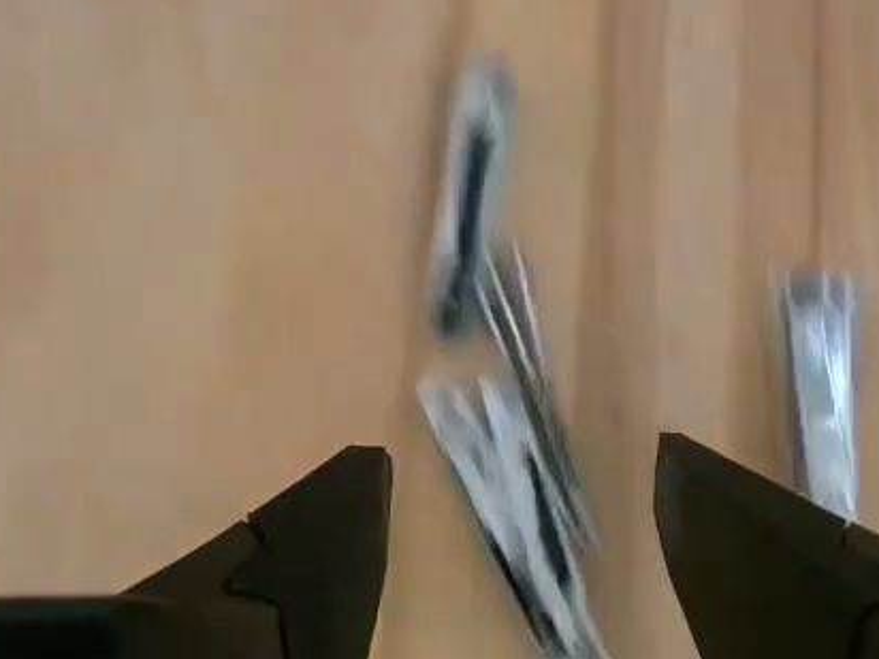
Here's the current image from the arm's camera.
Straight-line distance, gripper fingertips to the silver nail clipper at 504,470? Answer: 77 mm.
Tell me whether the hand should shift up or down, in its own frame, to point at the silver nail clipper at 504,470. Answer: Down.
